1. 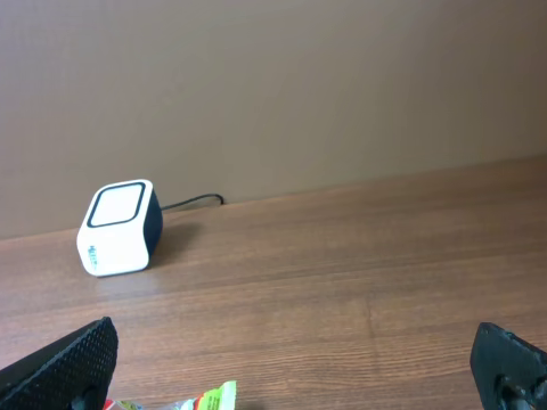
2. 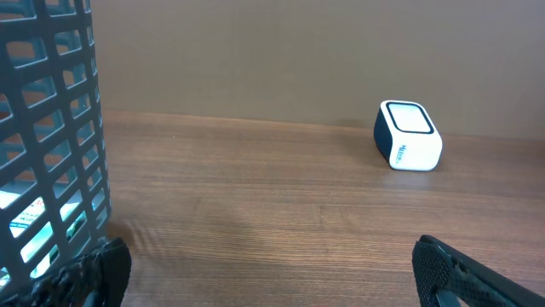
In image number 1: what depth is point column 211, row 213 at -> 61.2 cm
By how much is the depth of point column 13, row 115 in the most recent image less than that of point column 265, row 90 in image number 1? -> 40.0 cm
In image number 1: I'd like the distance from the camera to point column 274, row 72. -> 53.9 cm
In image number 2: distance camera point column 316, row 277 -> 28.7 cm
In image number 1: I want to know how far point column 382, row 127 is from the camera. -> 56.8 cm
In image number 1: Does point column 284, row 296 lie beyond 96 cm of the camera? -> No
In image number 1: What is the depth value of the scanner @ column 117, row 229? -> 48.2 cm
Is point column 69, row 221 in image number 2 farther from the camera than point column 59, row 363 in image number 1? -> Yes
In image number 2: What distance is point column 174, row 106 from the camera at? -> 61.0 cm
